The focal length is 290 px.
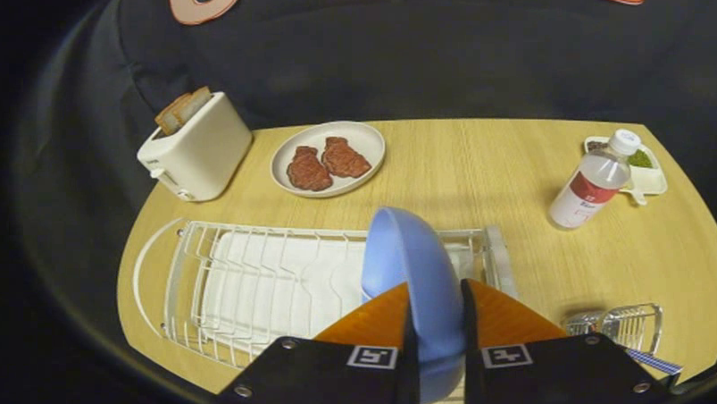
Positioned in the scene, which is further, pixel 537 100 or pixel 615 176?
pixel 537 100

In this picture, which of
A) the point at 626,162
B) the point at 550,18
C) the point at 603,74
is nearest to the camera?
the point at 626,162

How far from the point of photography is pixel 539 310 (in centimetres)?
27.8

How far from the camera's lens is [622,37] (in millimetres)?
270

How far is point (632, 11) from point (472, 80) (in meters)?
0.360

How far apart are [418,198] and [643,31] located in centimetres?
55.4

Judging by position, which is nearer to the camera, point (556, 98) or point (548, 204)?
point (548, 204)

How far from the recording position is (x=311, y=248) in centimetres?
38.6

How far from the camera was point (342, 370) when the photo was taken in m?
0.070

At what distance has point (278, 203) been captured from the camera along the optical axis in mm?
463

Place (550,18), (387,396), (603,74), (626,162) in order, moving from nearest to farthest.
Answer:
(387,396) < (626,162) < (550,18) < (603,74)

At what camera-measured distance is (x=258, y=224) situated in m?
0.448

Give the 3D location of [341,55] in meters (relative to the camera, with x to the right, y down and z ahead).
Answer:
(-0.046, -0.300, 0.473)

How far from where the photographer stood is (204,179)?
456 mm

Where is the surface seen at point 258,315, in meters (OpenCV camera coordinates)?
(-0.142, 0.172, 0.350)

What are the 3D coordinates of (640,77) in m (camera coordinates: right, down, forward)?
(0.538, -0.284, 0.319)

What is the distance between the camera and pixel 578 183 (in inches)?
9.85

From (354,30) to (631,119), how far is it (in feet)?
2.060

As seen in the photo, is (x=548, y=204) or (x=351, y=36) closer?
(x=548, y=204)

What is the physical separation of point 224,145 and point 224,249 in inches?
8.45

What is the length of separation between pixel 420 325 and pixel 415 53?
0.489 meters

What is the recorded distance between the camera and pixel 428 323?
0.103 meters

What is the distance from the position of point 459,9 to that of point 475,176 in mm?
312
